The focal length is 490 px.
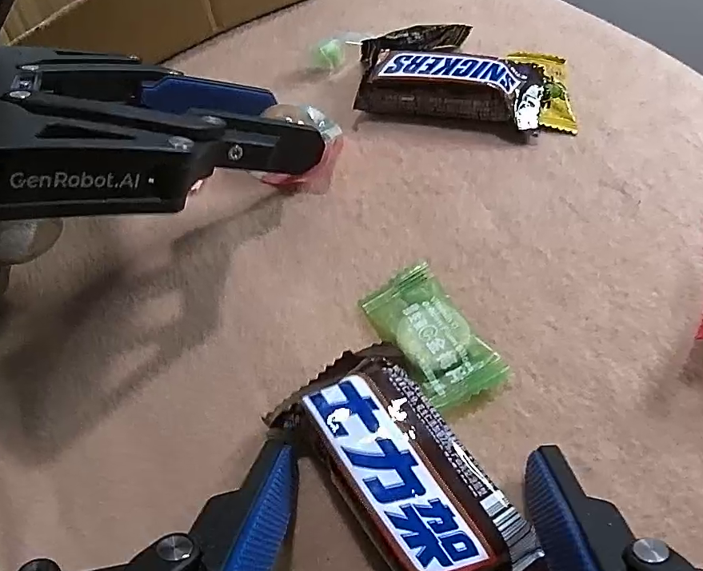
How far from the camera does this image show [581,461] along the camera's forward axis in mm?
116

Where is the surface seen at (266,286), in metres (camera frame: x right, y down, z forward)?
(-0.028, 0.000, 0.159)

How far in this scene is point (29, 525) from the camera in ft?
0.40

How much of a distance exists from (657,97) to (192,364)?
23.1cm

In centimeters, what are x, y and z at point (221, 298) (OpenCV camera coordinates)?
(-4.3, 0.4, 15.9)

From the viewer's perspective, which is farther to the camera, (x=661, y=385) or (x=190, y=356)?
(x=190, y=356)

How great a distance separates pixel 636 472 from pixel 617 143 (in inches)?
5.26

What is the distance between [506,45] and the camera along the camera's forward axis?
0.22 meters

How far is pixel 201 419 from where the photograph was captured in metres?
0.14

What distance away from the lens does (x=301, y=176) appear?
185 mm

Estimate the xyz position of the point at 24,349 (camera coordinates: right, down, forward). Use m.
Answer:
(-0.128, 0.021, 0.160)

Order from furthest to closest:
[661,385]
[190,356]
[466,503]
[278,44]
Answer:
1. [278,44]
2. [190,356]
3. [661,385]
4. [466,503]

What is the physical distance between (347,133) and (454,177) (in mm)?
50

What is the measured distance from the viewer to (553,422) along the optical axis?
0.404 feet

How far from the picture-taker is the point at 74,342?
0.16 meters

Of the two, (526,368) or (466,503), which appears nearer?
(466,503)

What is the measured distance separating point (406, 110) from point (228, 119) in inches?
3.04

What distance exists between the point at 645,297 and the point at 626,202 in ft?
0.14

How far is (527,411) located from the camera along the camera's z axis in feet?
0.41

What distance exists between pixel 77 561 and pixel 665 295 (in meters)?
0.21

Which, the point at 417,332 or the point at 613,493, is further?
the point at 417,332

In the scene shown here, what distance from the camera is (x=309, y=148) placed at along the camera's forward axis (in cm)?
17.2

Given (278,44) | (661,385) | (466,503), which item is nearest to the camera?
(466,503)
